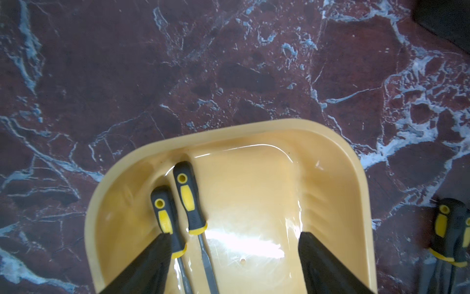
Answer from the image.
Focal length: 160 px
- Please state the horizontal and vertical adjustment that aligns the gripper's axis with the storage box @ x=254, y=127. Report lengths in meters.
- You'd move 0.011m right and 0.055m up.
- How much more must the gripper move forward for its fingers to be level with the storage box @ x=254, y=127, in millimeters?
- The storage box @ x=254, y=127 is 24mm ahead.
